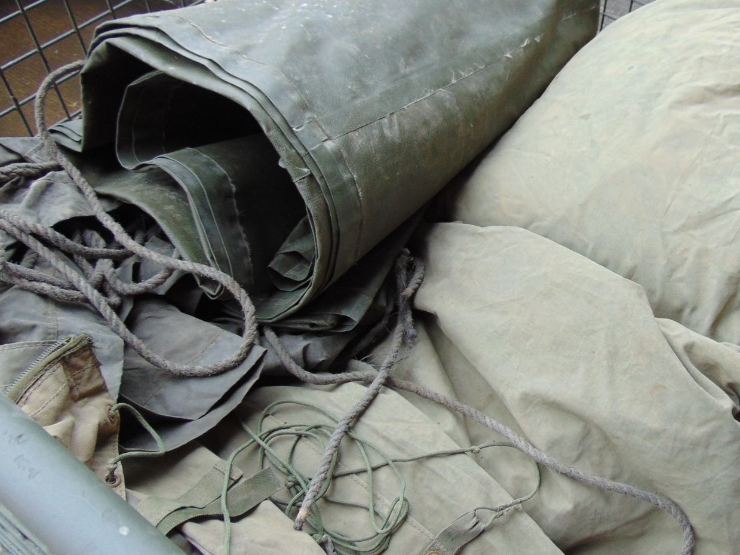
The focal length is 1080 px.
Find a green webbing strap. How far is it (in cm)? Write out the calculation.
Location: (211, 499)
Edge pixels: (143, 516), (281, 480)
Size in pixels = √((281 − 143)² + (516 − 480)²) = 143 px
Actual size ≈ 14.0 cm
Distance = focal length × actual size ÷ size in pixels = 1080 × 14.0 ÷ 143 = 105.7 cm
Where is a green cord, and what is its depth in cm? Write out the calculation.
Location: (370, 506)
Edge pixels: (226, 462), (497, 517)
Size in pixels = √((497 − 226)² + (517 − 462)²) = 277 px
Actual size ≈ 28.1 cm
Distance = focal length × actual size ÷ size in pixels = 1080 × 28.1 ÷ 277 = 109.6 cm
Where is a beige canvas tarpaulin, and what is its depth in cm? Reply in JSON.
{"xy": [717, 178], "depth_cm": 124.4}
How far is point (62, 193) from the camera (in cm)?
123.5
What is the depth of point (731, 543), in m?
1.157
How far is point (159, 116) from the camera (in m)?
1.302
